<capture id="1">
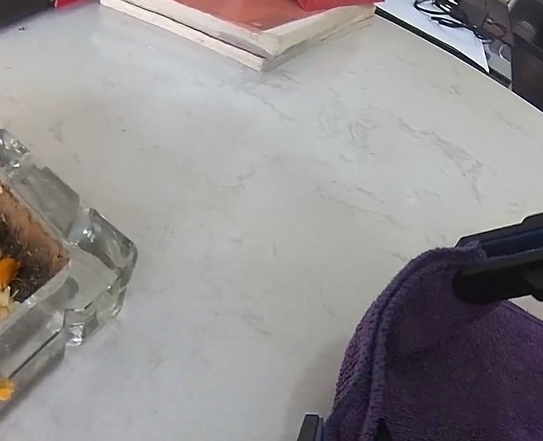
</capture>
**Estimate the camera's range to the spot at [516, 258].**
That's 0.152 m.

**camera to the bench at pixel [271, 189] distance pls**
It's 0.256 m away.

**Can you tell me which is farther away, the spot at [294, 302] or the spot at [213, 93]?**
The spot at [213, 93].

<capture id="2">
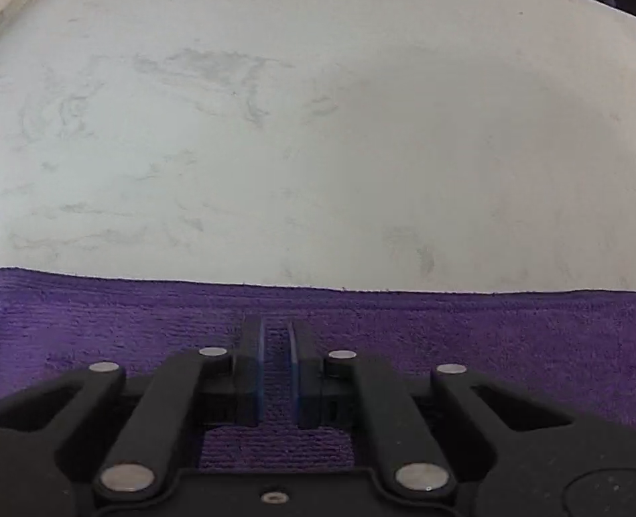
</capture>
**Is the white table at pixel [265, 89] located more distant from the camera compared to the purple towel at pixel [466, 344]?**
Yes

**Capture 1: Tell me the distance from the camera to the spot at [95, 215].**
Looks like 0.165 m.

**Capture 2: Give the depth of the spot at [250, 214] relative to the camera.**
Maybe 0.206 m.

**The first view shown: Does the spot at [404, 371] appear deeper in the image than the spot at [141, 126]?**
No

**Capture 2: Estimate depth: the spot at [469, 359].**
It's about 0.178 m away.

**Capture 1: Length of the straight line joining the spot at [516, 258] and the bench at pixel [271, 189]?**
~0.139 m

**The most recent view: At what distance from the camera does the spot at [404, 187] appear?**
About 0.229 m from the camera.

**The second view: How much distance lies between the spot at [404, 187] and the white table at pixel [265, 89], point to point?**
About 0.093 m apart.

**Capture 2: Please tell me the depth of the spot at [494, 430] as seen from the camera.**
Around 0.075 m.

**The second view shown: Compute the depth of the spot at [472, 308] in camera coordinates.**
Roughly 0.191 m from the viewpoint.

